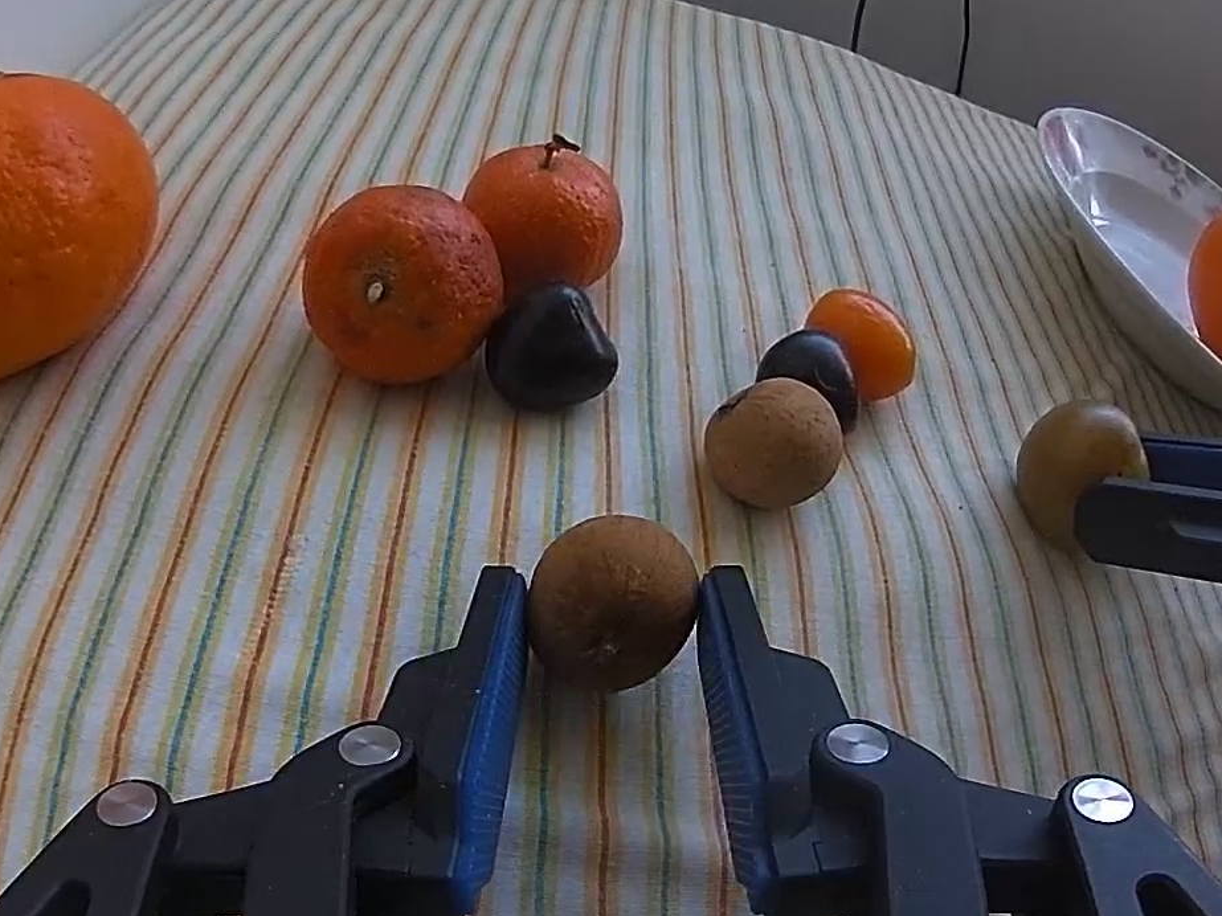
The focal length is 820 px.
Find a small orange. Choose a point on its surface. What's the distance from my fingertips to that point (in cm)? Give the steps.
Where the fingertips would meet: pixel (611, 595), depth ≈ 13.1 cm
Small orange: pixel (404, 286), depth ≈ 14.2 cm
Forward = object depth − fingertip depth = 14.2 − 13.1 = 1.1 cm
Right of the fingertips ≈ -3.7 cm
Down from the fingertips ≈ -5.2 cm
Straight-line distance = √(forward² + right² + down²) = √(1.1² + (-3.7)² + (-5.2)²) = 6.5 cm
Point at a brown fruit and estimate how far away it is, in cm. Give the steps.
Position in the image: (611, 597)
Edges: (599, 690), (624, 515)
Apparent size = √((624 − 599)² + (690 − 515)²) = 177 px
Real size ≈ 2.6 cm
Distance from the camera = focal length × real size / apparent size = 820 × 2.6 / 177 = 12.0 cm
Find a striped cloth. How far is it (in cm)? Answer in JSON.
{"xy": [176, 549], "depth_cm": 12.2}
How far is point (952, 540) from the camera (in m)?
0.160
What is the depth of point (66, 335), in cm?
13.0
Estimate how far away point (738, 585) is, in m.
0.112
